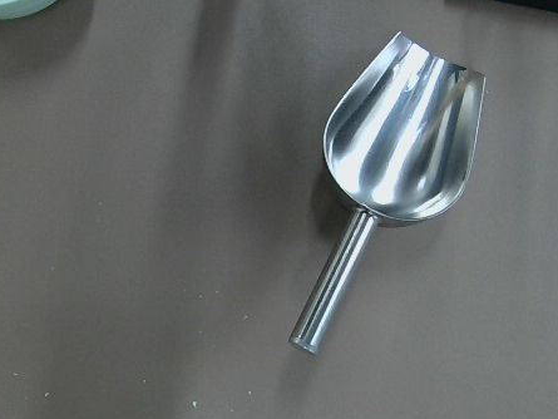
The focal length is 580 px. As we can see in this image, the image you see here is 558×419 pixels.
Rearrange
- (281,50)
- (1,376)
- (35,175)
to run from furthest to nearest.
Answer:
(281,50) > (35,175) > (1,376)

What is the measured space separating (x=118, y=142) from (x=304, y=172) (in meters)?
0.132

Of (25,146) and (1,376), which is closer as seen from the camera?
(1,376)

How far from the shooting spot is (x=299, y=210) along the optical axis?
0.405 metres

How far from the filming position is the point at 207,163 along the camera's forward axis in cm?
40.6

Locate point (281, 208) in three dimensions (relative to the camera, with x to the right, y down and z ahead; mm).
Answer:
(2, 0, 404)

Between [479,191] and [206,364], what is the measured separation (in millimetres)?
225

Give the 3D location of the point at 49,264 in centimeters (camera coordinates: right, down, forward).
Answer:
(-15.5, 3.7, 38.4)

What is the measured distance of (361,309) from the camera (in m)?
0.396

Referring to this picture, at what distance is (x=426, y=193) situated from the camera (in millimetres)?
384

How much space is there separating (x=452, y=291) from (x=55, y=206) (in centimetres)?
27.8

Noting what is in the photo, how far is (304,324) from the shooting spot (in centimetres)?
33.6

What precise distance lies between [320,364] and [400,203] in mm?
119

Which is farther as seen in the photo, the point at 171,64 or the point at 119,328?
the point at 171,64

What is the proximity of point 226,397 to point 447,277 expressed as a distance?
6.72 inches

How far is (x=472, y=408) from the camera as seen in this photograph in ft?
1.277

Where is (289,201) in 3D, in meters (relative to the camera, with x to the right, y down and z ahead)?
(0.007, -0.006, 0.406)

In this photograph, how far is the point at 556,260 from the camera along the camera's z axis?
1.354 feet

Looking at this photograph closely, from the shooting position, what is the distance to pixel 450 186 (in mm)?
379

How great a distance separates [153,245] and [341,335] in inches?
5.58

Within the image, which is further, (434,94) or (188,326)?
(434,94)

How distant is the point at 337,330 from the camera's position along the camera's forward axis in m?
0.392

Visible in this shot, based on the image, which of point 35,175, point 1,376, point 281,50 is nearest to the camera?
point 1,376
